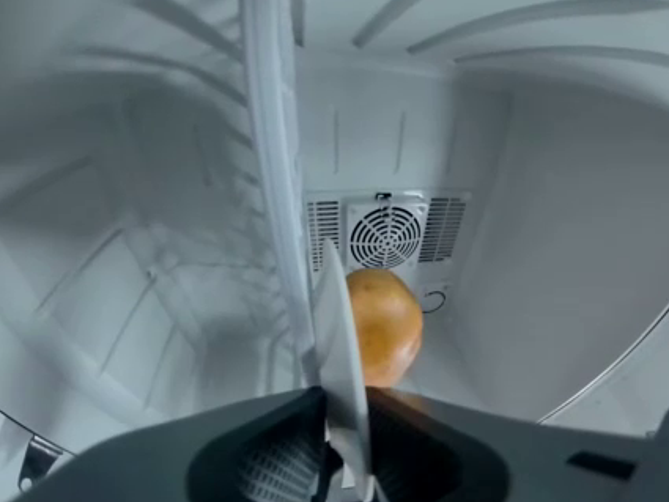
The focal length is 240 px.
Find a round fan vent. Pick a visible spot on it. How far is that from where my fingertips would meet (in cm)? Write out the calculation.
Where the fingertips would meet: at (370, 380), depth ≈ 11.0 cm
Round fan vent: at (386, 236), depth ≈ 25.1 cm
Forward = object depth − fingertip depth = 25.1 − 11.0 = 14.1 cm
Right of the fingertips ≈ 2.7 cm
Down from the fingertips ≈ -9.1 cm
Straight-line distance = √(forward² + right² + down²) = √(14.1² + 2.7² + (-9.1)²) = 17.0 cm
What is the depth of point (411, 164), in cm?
20.7
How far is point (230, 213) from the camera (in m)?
0.202
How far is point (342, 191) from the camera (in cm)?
21.2
